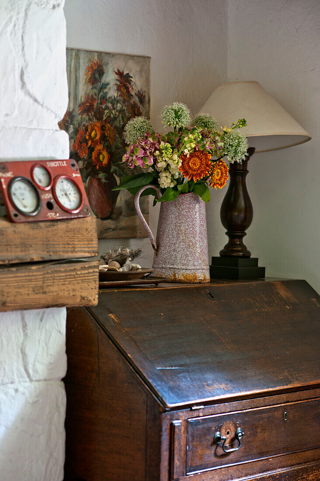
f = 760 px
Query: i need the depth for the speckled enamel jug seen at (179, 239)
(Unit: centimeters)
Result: 218.5 centimeters
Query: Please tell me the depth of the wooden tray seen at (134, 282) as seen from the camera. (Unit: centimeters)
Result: 205.4 centimeters
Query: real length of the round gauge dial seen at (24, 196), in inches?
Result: 3.6 inches
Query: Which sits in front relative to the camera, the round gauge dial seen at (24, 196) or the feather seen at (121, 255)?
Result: the round gauge dial
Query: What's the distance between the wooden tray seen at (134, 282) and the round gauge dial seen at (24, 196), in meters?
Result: 0.509 meters
